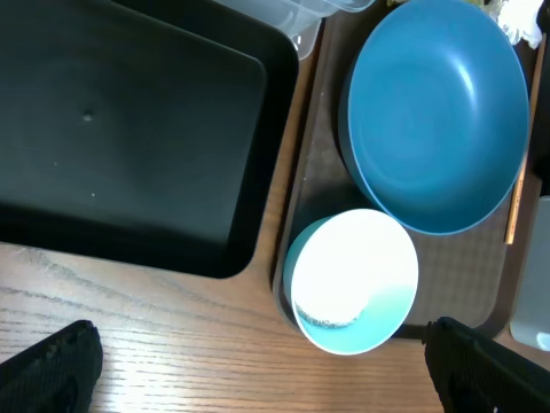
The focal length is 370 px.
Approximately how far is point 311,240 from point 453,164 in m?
0.189

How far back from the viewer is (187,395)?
0.301 m

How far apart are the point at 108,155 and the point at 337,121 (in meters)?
0.195

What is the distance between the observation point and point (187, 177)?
0.289 m

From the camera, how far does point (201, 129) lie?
290mm

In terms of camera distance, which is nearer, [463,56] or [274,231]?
[274,231]

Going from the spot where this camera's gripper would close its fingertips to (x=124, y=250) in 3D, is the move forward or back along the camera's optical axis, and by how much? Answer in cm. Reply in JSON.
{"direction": "forward", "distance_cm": 18.0}

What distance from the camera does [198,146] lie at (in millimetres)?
291

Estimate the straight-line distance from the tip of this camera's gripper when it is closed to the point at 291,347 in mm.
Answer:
257

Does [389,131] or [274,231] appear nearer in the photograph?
[274,231]

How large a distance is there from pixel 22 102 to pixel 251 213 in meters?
0.178

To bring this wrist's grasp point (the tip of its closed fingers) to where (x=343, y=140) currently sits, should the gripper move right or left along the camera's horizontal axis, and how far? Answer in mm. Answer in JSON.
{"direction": "right", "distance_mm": 62}

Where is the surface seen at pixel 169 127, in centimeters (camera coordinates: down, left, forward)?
(-6.0, 8.1, 28.1)

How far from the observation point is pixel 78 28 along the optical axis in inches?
9.99

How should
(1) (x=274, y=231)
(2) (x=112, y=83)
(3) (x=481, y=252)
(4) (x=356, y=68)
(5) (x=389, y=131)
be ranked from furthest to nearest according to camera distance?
(3) (x=481, y=252), (5) (x=389, y=131), (1) (x=274, y=231), (4) (x=356, y=68), (2) (x=112, y=83)

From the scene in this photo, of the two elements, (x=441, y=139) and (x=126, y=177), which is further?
(x=441, y=139)

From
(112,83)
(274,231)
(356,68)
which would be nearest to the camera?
(112,83)

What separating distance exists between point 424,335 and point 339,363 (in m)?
0.100

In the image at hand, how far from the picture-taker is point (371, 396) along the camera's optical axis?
37.2 centimetres

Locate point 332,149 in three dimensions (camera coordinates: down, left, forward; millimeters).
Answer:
(-51, -51, 335)

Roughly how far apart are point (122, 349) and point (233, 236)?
4.76 inches

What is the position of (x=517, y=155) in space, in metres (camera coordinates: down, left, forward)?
(-0.048, -0.228, 0.357)

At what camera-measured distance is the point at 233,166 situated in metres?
0.302

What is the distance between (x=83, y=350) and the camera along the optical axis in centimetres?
8.6

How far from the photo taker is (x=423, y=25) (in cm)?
33.5

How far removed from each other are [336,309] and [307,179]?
0.118m

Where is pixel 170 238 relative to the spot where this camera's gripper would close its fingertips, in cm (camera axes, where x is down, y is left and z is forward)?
(-0.9, 7.7, 19.2)
